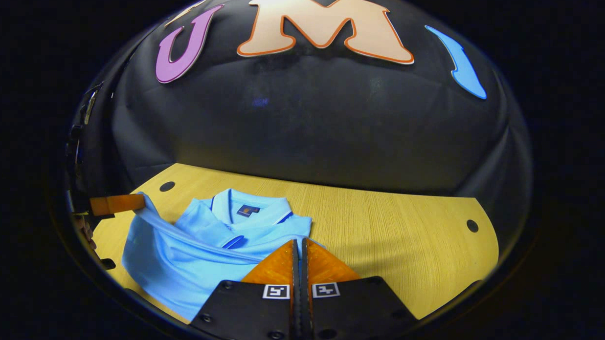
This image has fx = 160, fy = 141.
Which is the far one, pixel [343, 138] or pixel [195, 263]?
pixel [343, 138]
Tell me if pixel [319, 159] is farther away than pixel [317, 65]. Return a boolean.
true
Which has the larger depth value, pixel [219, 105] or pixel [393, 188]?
pixel [393, 188]
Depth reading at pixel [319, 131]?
about 29.4 cm
